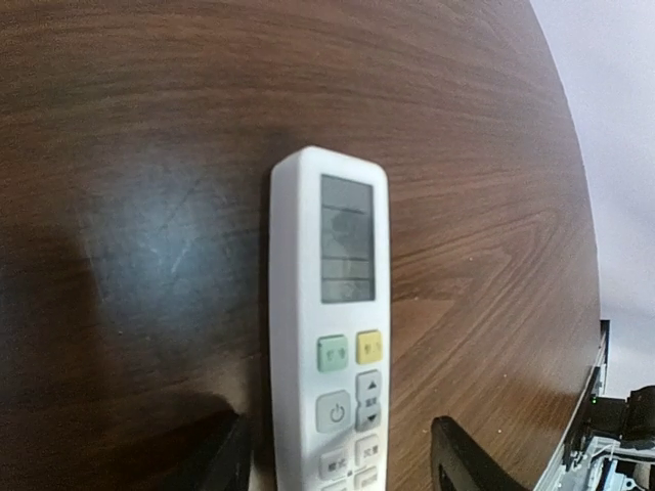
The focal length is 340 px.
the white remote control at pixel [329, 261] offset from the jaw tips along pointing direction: 0.024 metres
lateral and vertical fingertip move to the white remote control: left by 0.003 metres, then up by 0.045 metres
